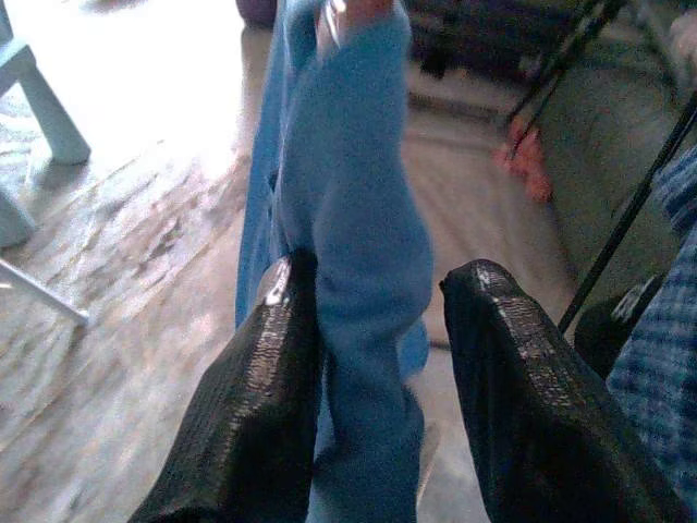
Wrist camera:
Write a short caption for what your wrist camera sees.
Gripper jaws around a hanging piece of fabric

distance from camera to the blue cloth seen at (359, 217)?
~7.0 cm.

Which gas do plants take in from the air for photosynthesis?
Carbon dioxide

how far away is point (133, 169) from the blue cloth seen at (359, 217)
~110.2 cm.

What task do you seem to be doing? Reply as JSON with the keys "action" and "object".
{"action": "grasping or handling", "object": "blue cloth"}

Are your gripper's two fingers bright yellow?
No, they're black.

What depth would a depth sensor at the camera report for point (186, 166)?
~106.0 cm.

